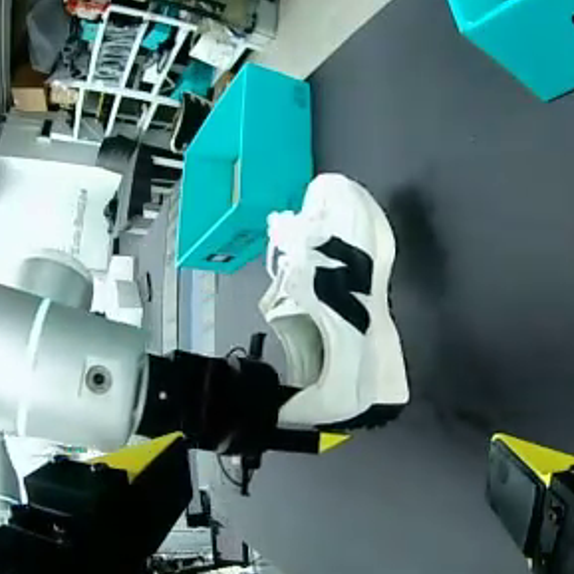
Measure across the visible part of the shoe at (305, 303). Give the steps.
Actual size ≈ 12.4 cm
Endpoints: (260, 307), (387, 296)
Size in the image = √((387 − 260)² + (307 − 296)²) = 127 px
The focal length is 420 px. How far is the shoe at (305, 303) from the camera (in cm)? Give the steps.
Distance from the camera = focal length × actual size ÷ size in the image = 420 × 12.4 ÷ 127 = 41.0 cm
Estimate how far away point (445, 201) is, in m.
0.465
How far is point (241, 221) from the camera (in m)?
0.669
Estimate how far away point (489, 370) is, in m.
0.399
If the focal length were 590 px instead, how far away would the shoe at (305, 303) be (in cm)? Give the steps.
Distance from the camera = focal length × actual size ÷ size in the image = 590 × 12.4 ÷ 127 = 57.6 cm
